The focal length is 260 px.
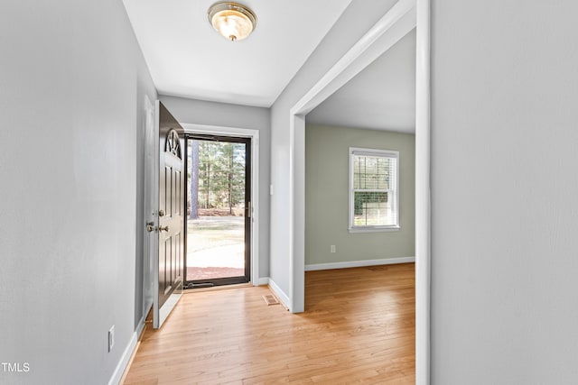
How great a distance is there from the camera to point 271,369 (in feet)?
6.26

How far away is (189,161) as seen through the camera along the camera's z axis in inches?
145

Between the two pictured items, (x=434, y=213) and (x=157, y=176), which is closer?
(x=434, y=213)

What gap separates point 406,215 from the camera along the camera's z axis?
529 centimetres

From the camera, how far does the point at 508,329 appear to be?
0.83 meters

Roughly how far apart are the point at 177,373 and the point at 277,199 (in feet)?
6.97

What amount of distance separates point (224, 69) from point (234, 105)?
3.09 feet

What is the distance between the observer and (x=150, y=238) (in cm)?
280

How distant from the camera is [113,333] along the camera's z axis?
1691 millimetres

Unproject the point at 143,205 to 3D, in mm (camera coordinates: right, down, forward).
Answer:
(-1408, 122, 2543)

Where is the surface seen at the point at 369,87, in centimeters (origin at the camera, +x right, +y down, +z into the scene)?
(95, -123, 309)

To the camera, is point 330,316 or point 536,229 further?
point 330,316

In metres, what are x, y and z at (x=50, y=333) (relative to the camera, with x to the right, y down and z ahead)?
(-0.92, 0.54, 1.01)

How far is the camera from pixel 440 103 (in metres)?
1.08

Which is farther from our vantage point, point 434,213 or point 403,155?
point 403,155

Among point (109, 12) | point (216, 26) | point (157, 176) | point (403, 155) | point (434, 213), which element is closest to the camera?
point (434, 213)

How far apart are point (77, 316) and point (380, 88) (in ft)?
10.9

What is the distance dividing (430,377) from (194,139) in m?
3.57

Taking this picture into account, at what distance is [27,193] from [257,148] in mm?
2985

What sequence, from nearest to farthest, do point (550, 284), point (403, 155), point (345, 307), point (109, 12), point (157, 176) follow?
point (550, 284), point (109, 12), point (157, 176), point (345, 307), point (403, 155)

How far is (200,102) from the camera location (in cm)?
358

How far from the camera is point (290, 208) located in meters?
2.97

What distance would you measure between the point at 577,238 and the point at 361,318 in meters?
2.36
